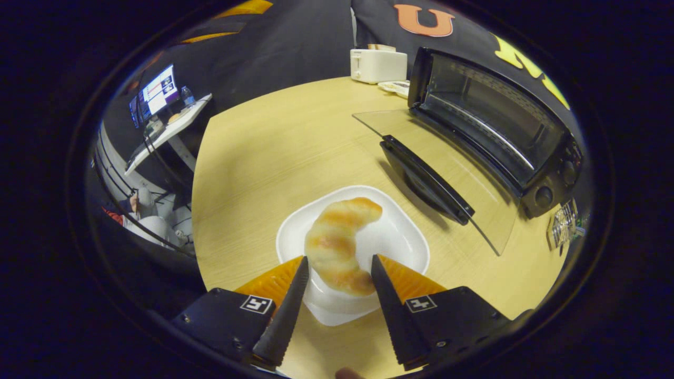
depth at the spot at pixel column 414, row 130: 0.307 m
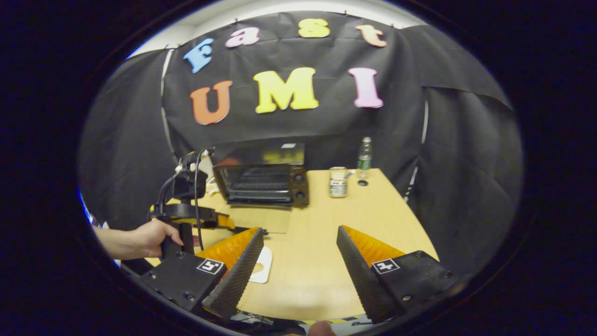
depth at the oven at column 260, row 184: 0.633 m
